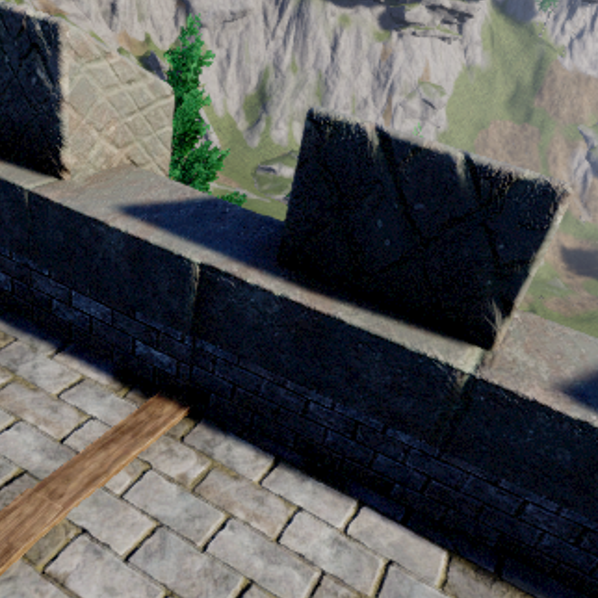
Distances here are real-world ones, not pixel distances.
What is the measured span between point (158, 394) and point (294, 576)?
1.52m

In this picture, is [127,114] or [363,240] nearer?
[363,240]

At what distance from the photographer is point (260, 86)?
3114 inches

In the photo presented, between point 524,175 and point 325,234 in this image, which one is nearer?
point 524,175

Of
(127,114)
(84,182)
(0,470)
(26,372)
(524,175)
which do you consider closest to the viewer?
(524,175)

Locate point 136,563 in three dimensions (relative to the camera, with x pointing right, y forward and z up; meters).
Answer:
(-0.83, 2.84, -1.34)

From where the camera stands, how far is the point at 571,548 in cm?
320

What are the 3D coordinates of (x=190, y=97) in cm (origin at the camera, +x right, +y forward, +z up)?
(-230, 1266, 413)

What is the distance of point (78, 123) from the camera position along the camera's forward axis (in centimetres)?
399

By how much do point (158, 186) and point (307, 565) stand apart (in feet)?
9.07

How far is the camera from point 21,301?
4.36 m

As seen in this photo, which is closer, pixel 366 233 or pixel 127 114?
pixel 366 233

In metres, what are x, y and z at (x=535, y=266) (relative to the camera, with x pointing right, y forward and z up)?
(1.15, 3.04, 0.14)

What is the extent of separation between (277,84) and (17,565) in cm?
8157

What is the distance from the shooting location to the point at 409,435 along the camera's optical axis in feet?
11.0

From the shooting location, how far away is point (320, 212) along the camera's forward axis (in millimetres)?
3395

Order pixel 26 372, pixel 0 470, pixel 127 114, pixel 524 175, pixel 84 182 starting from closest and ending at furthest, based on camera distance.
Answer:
1. pixel 524 175
2. pixel 0 470
3. pixel 26 372
4. pixel 84 182
5. pixel 127 114

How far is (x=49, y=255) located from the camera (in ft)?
13.1

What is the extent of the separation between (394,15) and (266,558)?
89211 millimetres

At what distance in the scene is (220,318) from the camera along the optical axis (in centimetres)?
359

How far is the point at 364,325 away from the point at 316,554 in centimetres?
126

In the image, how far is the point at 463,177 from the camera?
118 inches

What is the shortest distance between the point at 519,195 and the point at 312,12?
84.4 meters
